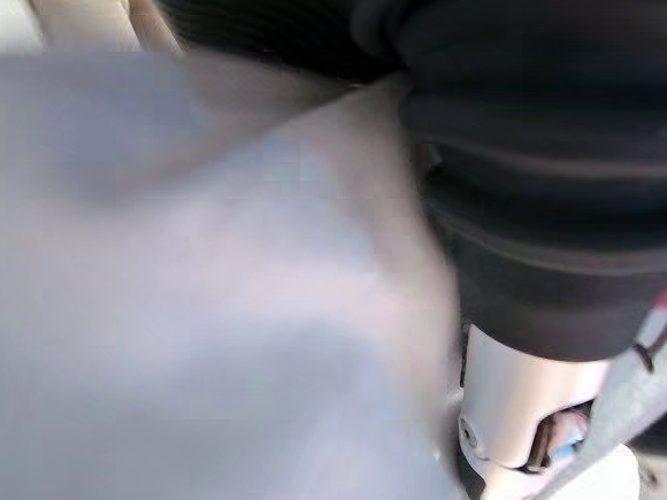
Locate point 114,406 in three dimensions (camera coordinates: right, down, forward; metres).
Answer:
(-0.056, 0.040, 0.091)

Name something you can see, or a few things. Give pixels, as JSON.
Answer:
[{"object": "cloth", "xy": [199, 323]}]

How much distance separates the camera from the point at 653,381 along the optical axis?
2.84 inches

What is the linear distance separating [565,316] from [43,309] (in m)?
0.12

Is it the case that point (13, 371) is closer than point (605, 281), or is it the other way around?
point (605, 281)

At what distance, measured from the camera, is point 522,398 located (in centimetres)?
8.2

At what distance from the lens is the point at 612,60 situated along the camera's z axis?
1.82 inches

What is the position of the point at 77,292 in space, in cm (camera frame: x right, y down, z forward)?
(-6.6, 1.1, 9.4)

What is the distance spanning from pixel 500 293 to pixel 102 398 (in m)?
0.10

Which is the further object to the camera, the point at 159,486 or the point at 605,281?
the point at 159,486

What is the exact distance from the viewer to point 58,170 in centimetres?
9.8

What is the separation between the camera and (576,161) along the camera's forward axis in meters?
0.05

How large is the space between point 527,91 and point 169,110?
0.299ft

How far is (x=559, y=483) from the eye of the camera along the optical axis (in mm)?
92

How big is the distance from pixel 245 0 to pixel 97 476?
0.11m

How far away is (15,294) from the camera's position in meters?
0.09

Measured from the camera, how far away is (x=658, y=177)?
49 mm
